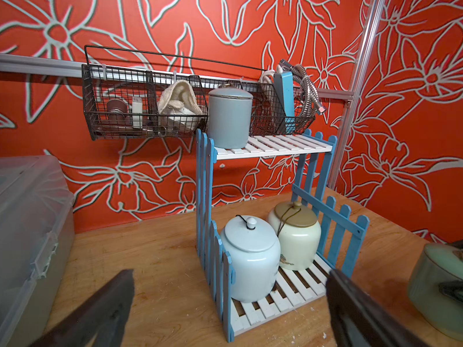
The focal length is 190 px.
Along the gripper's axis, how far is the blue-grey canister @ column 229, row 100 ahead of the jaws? around 261 millimeters
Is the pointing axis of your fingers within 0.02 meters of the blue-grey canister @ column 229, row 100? no
